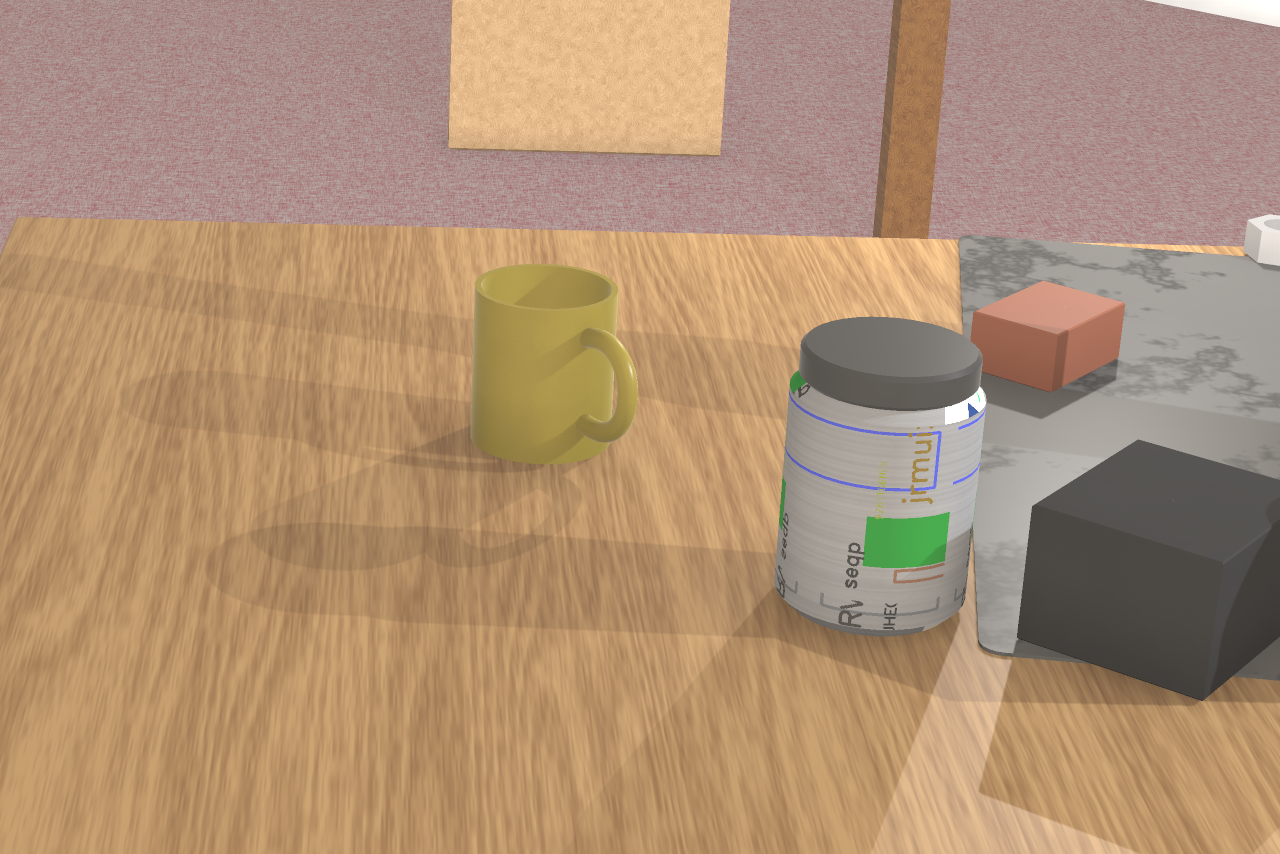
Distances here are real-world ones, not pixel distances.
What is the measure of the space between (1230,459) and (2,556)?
599 millimetres

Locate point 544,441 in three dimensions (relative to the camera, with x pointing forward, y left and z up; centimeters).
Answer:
(128.6, 4.6, -0.7)

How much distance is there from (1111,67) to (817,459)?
3.747 metres

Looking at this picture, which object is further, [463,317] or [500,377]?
[463,317]

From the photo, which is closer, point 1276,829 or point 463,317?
point 1276,829

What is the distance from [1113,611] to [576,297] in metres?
0.346

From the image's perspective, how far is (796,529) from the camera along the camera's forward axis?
3.713 ft

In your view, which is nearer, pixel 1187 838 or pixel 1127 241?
pixel 1187 838

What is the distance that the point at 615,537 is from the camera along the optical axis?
1.215 m

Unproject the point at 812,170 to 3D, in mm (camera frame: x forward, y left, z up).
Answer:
(4028, -260, 386)

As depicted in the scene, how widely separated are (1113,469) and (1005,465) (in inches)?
6.47

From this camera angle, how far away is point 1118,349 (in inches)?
57.58

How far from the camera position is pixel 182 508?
1.220m

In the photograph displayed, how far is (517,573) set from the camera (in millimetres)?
1174

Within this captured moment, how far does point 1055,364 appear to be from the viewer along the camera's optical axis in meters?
1.405

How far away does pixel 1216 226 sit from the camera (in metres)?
3.869

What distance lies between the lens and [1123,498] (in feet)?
3.684
